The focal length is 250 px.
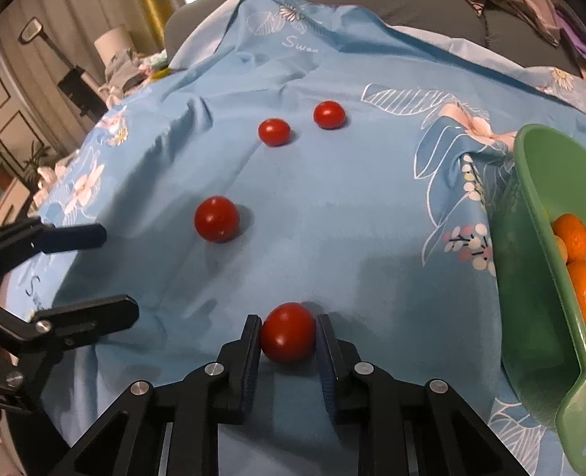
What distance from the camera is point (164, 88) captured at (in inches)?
14.27

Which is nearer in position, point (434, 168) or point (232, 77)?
point (434, 168)

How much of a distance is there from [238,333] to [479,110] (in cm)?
33.3

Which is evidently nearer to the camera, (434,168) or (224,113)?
(434,168)

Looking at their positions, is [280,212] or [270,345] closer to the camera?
[270,345]

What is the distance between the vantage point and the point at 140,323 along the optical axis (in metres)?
0.13

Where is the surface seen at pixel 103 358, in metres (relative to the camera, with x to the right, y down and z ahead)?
(-0.107, 0.066, 0.099)

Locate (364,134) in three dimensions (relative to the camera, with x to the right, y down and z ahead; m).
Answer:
(0.065, -0.096, 0.212)

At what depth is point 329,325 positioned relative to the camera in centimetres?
10.5

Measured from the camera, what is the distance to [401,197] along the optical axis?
167mm

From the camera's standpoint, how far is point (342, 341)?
95 mm

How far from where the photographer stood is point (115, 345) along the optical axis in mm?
107

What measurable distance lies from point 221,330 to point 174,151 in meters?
0.20

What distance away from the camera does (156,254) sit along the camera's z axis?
0.563 ft

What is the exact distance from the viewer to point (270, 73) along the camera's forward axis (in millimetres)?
266

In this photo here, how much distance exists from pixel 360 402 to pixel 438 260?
0.09m

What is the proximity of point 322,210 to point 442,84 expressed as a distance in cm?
29.4
